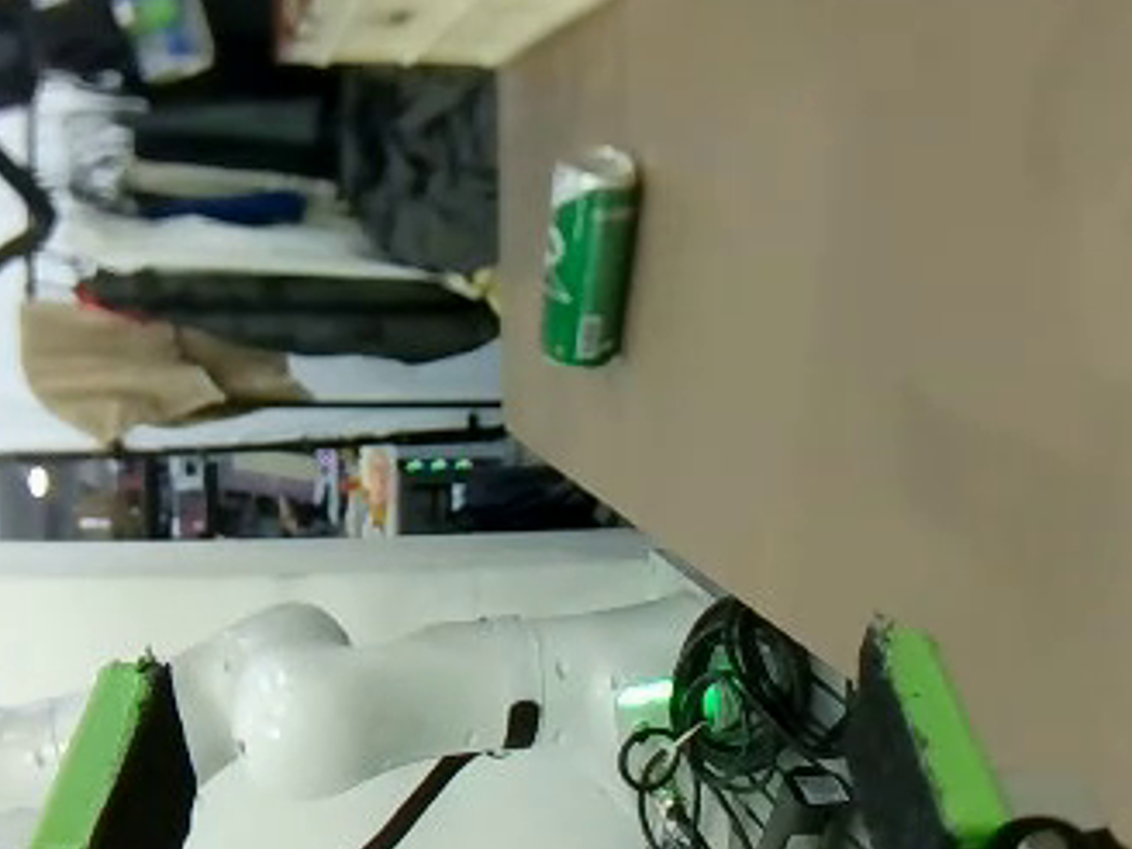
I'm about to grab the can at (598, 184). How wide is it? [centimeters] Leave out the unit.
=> 5.3
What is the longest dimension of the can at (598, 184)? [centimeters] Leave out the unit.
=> 13.9
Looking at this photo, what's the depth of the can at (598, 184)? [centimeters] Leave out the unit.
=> 75.6
